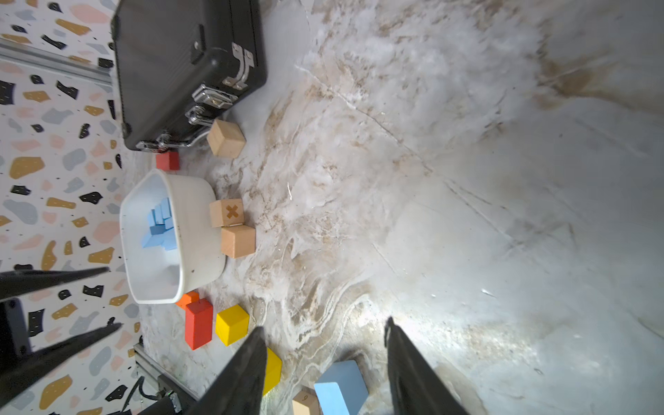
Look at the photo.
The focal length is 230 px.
- Which of left or right would make the claim 'the yellow cube located at (232, 324) isn't on the gripper's ___' a lie, judging by the camera view?
= left
- If you set aside whichever of the yellow cube located at (232, 324) and the blue block located at (343, 378) is farther from the camera, is the yellow cube located at (232, 324) what remains?
= no
- If the image were flipped so that left becomes right, which side of the yellow cube located at (232, 324) would the blue block located at (343, 378) be on, right or left?
= left
